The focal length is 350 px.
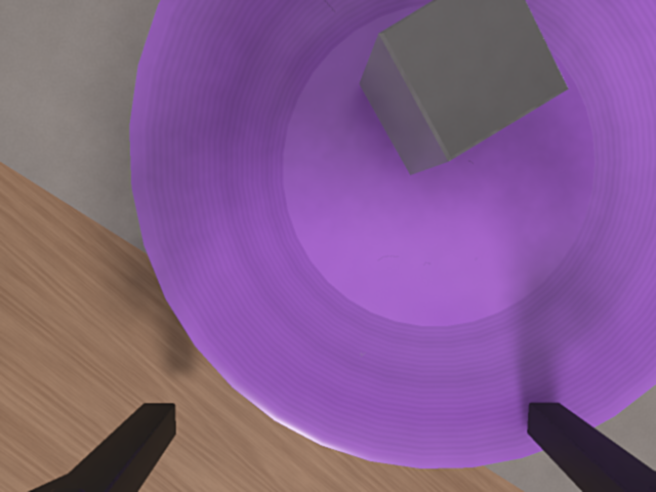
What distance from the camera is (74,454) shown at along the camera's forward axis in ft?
0.39

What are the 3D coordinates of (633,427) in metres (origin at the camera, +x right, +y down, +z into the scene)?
(0.112, 0.067, 0.129)

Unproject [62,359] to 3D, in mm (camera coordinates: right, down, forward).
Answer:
(-88, 37, 116)

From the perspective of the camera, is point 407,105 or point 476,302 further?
point 476,302

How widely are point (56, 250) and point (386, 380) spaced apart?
0.11 metres

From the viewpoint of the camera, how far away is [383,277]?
114 millimetres

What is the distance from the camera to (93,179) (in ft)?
0.36

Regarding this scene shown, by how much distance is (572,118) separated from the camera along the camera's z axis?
11.2 centimetres

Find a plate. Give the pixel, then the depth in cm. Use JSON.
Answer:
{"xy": [391, 256], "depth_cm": 11.4}

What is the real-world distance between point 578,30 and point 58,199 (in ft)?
0.55

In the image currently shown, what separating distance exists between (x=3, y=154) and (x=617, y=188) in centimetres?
19.3

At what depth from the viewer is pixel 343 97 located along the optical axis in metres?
0.11

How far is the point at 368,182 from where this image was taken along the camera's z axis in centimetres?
11.1

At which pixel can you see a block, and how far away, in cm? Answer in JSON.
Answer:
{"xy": [457, 77], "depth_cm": 7.8}

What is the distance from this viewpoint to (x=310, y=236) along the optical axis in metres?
0.11

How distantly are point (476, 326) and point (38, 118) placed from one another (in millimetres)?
153

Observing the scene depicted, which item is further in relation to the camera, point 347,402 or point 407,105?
point 347,402

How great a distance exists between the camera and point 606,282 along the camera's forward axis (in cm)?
11.2
